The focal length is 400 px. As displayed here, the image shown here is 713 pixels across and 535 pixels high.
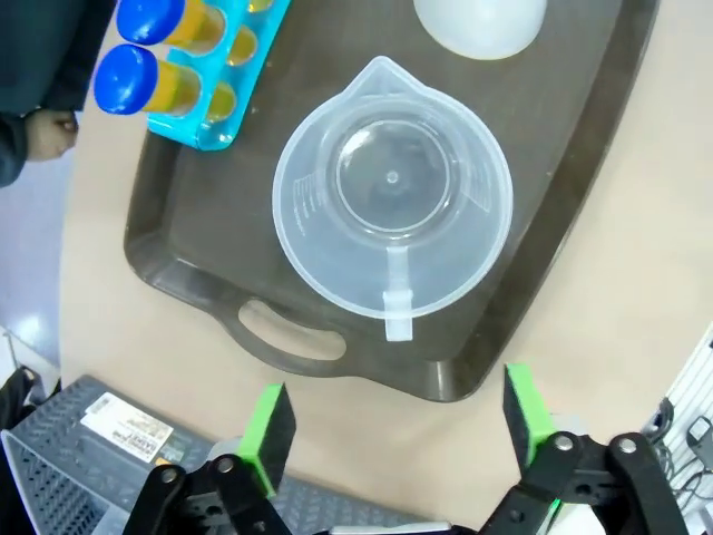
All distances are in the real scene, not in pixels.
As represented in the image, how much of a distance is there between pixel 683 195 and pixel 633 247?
0.066m

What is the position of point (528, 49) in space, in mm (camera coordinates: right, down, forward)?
(112, -148, 223)

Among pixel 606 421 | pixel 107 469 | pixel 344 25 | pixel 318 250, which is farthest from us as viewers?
pixel 606 421

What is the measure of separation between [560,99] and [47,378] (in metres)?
2.309

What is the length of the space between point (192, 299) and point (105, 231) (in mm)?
110

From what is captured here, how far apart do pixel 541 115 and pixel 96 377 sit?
0.472 m

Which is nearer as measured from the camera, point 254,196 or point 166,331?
point 254,196

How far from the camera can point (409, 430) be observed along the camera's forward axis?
339mm

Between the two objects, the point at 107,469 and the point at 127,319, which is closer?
the point at 107,469

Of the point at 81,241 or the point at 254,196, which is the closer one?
the point at 254,196

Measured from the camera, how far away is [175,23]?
0.473 feet

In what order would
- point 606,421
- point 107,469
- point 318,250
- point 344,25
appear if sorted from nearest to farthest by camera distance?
point 318,250 → point 344,25 → point 107,469 → point 606,421

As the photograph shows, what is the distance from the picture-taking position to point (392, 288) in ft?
0.646

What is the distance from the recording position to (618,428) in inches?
12.81

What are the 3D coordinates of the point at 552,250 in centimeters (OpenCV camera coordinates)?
(12.6, -1.5, 24.5)

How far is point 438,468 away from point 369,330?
0.167 m

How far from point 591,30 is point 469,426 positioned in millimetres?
333

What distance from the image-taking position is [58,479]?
13.50 inches

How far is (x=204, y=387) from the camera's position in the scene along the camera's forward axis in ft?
1.124

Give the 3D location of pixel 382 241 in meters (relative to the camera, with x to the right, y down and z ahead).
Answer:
(0.015, -0.021, 0.260)

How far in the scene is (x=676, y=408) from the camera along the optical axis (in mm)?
465

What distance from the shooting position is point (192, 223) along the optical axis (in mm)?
286

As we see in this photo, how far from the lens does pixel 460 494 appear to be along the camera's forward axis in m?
0.364
